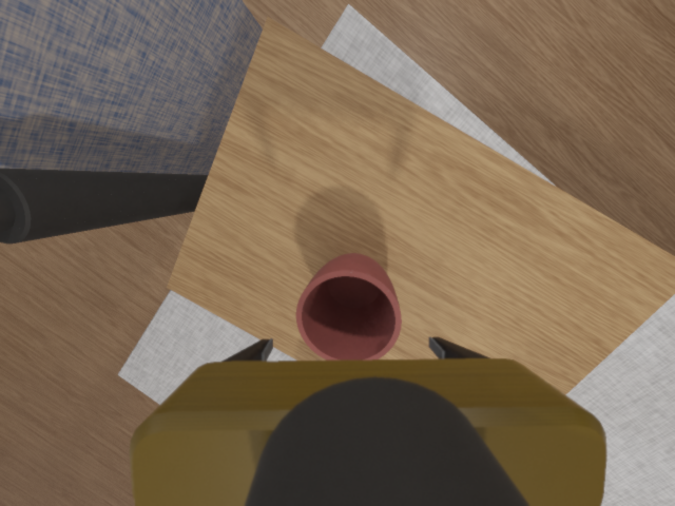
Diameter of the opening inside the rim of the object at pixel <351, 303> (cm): 7.8
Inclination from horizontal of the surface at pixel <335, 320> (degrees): 82
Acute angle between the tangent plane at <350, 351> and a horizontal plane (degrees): 89
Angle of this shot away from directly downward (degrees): 17
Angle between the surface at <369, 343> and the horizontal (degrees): 88
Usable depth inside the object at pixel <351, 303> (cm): 8.3
